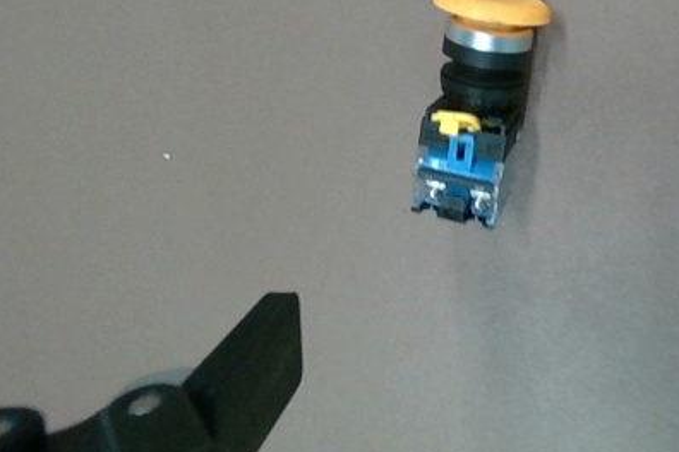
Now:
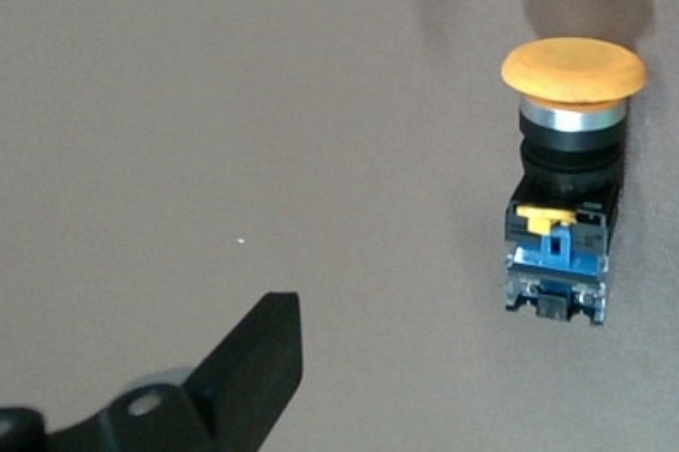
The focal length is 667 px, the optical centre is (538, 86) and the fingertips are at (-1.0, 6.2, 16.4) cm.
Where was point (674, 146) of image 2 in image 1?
[569, 89]
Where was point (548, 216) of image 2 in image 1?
[458, 118]
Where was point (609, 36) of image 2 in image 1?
out of view
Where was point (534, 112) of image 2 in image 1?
[456, 33]
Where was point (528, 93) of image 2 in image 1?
[454, 13]
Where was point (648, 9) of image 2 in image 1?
out of view
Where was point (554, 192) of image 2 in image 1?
[465, 105]
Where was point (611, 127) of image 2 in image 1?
[519, 54]
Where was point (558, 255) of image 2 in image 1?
[461, 161]
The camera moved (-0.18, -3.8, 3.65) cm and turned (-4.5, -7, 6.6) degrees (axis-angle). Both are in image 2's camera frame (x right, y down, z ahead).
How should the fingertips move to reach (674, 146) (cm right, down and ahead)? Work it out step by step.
Match in image 1: (569, 89)
Lens distortion: small
Corrected for the turn = (569, 89) rotated by (4.5, 7, -6.6) degrees = (649, 28)
Disparity in y = 28 - 146 = -118 px
Pixels from centre = 28 - 86 = -58 px
Depth = (focal length * move down - pixels from centre * move ahead) / disparity = (667 * (-3.8) - (-58) * 3.65) / (-118) = (-2534.6 - (-211.7)) / (-118) = -2322.9 / (-118) = 19.7 cm
Right of the camera = (x - centre x) * depth / focal length = (674 - 538) * 19.7 / 667 = 4.0 cm
Down from the camera = (y - centre y) * depth / focal length = (146 - 86) * 19.7 / 667 = 1.8 cm
From the fingertips = (right, down, depth) - fingertips = (4.0, 1.8, 19.7) - (-1.0, 6.2, 16.4) = (5.0, -4.4, 3.3) cm
Would the fingertips close on that exact spot? no
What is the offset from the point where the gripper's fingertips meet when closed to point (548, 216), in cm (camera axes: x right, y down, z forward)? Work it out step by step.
Match in image 1: (458, 118)
Lens distortion: small
Corrected for the turn = (458, 118) rotated by (4.5, 7, -6.6) degrees = (541, 70)
Disparity in y = 70 - 216 = -146 px
Pixels from centre = 70 - 86 = -16 px
Depth = (focal length * move down - pixels from centre * move ahead) / disparity = (667 * (-3.8) - (-16) * 3.65) / (-146) = (-2534.6 - (-58.4)) / (-146) = -2476.2 / (-146) = 17.0 cm
Right of the camera = (x - centre x) * depth / focal length = (548 - 538) * 17.0 / 667 = 0.3 cm
Down from the camera = (y - centre y) * depth / focal length = (216 - 86) * 17.0 / 667 = 3.3 cm
From the fingertips = (right, down, depth) - fingertips = (0.3, 3.3, 17.0) - (-1.0, 6.2, 16.4) = (1.3, -2.9, 0.6) cm
Would the fingertips close on that exact spot? no
